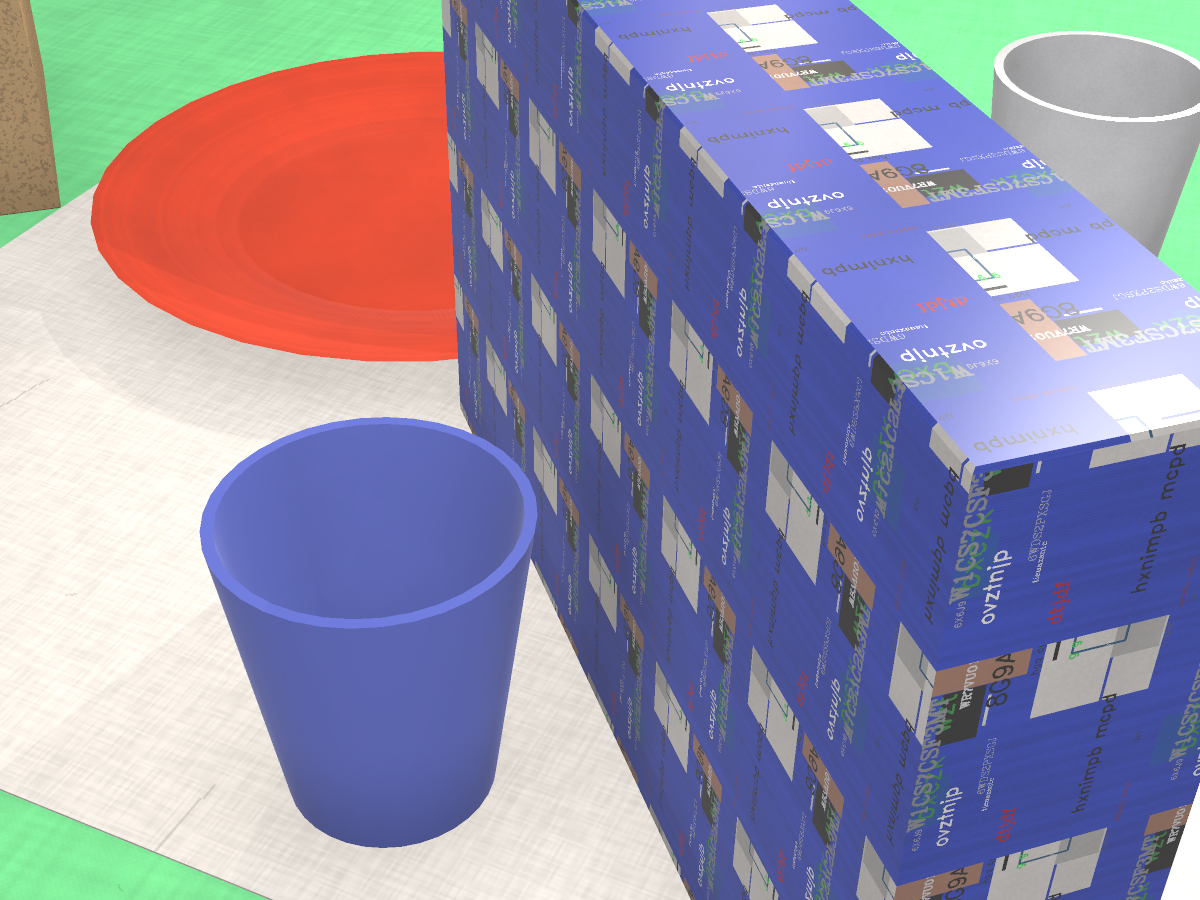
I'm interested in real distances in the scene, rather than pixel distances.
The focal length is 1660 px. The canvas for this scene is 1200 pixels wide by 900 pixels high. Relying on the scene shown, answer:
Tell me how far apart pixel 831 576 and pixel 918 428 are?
0.049 metres

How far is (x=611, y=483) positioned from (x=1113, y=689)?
16.2 cm

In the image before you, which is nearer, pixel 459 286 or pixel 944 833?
pixel 944 833

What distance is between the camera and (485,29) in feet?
1.450

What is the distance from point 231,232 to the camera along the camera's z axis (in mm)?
661

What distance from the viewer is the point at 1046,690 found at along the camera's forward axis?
26.3 cm

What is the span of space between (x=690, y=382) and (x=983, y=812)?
0.105m

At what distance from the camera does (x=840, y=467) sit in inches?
10.69

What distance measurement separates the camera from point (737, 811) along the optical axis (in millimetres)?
358

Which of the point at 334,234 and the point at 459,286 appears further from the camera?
the point at 334,234

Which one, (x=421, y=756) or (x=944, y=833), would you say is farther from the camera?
(x=421, y=756)

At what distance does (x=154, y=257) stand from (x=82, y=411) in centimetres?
8.2

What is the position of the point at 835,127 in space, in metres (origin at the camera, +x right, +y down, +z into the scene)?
(0.045, -0.061, 0.314)

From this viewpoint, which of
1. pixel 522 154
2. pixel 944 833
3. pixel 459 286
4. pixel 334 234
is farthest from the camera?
pixel 334 234

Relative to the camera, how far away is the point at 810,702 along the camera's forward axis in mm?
304

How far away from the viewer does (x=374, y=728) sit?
384mm

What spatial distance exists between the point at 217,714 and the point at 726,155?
0.236m

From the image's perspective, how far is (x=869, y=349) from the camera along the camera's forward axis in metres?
0.253

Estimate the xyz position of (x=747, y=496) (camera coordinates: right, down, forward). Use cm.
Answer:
(2.8, 0.9, 31.6)

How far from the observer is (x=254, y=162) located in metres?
0.705

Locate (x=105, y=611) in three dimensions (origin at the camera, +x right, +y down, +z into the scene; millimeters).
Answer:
(-146, 48, 489)

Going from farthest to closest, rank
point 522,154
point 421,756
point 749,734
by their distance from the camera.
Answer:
point 522,154 > point 421,756 > point 749,734

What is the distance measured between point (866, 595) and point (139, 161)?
496mm
